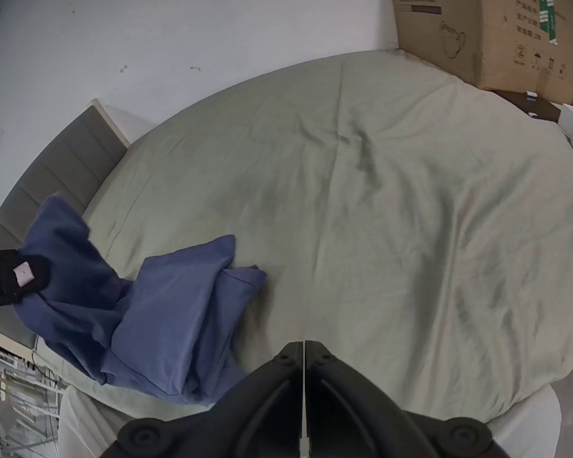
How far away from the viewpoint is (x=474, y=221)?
7.50 inches

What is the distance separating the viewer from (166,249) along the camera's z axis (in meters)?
0.327

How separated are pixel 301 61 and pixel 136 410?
1.214 meters

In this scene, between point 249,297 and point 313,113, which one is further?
point 313,113

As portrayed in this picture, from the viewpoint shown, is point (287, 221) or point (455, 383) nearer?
point (455, 383)

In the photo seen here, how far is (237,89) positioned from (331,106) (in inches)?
23.04

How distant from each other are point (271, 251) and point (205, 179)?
0.788 feet

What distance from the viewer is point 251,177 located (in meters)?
0.358

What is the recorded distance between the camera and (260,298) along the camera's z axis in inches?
8.81

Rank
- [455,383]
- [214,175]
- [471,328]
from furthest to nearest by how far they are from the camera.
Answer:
1. [214,175]
2. [471,328]
3. [455,383]

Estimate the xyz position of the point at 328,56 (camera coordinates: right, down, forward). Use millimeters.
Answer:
(167, -762, 808)

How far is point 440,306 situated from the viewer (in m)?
0.157

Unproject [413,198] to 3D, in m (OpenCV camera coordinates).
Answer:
(0.145, -0.038, 0.234)

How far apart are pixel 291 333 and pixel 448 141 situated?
1.148 ft

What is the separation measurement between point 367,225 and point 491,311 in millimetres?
155

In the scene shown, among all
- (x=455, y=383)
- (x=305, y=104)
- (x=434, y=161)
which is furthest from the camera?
(x=305, y=104)

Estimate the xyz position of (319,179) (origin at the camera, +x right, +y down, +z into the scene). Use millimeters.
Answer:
(44, -67, 301)

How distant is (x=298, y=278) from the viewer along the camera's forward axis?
8.76 inches

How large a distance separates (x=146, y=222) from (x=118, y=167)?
0.720m

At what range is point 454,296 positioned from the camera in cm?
15.8

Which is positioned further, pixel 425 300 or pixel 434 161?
pixel 434 161

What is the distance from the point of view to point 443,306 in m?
0.156

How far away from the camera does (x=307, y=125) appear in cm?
41.0
